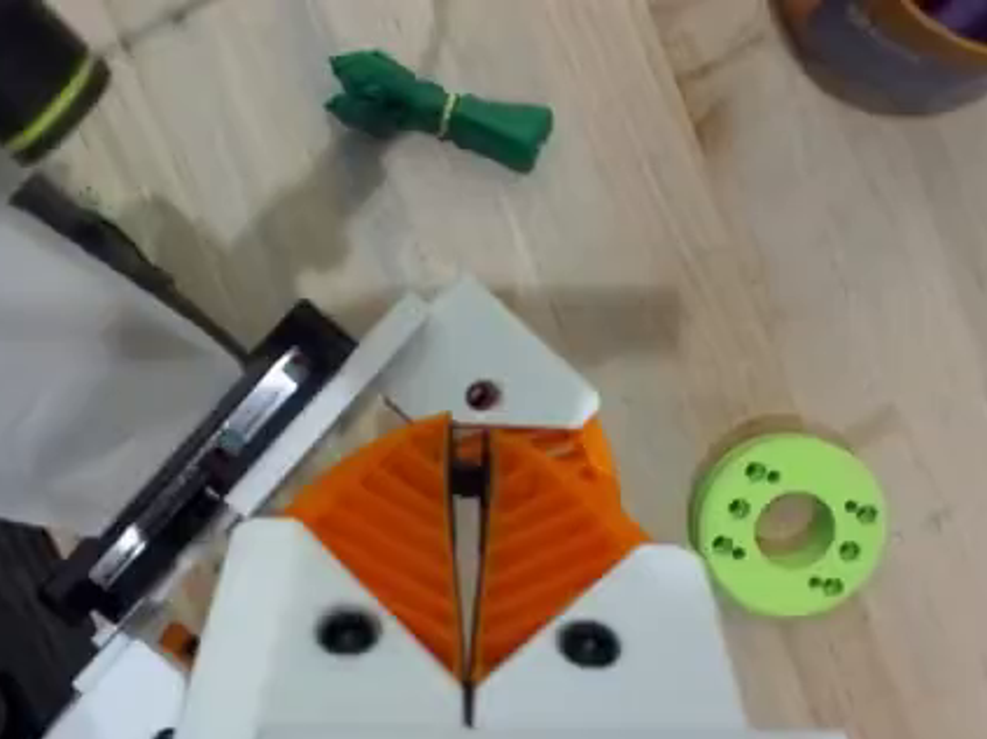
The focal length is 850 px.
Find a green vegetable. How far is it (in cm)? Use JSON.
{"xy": [435, 106], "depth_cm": 36.4}
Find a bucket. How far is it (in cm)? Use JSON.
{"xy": [922, 47], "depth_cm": 33.1}
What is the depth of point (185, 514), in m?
0.222
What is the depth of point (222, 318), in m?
0.401
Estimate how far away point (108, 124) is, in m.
0.390
